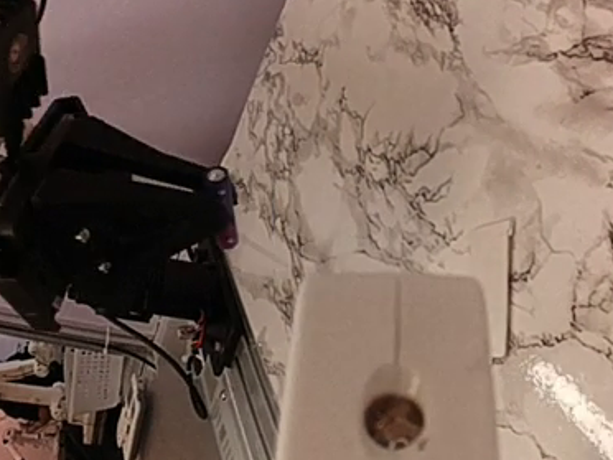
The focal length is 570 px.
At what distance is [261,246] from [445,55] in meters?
0.27

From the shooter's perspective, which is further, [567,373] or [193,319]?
[193,319]

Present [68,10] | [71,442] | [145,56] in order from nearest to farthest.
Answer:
[68,10] < [145,56] < [71,442]

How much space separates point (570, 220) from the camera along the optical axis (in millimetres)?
212

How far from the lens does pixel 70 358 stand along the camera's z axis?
44.90 inches

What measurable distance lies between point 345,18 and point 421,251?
0.808ft

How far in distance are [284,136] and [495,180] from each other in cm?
29.6

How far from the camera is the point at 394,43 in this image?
37.2 centimetres

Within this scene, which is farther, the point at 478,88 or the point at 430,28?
the point at 430,28

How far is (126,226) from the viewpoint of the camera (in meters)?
0.23

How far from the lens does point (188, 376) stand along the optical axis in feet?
2.10

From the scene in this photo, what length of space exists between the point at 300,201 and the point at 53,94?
0.40 m

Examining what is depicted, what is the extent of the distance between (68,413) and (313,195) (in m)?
0.93

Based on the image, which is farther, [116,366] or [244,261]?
[116,366]

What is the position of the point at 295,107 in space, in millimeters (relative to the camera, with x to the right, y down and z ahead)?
(-10, -111, 513)

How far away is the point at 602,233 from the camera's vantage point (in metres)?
0.20

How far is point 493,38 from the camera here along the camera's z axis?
10.88 inches

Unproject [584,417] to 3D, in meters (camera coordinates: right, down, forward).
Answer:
(0.102, 0.072, 0.187)

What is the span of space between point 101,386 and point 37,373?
30.4 centimetres

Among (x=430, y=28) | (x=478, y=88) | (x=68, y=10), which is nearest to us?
(x=478, y=88)

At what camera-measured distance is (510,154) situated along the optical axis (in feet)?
0.83

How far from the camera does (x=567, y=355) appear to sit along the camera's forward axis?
20.1 centimetres

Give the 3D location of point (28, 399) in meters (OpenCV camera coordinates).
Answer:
(-0.723, 0.442, 1.317)
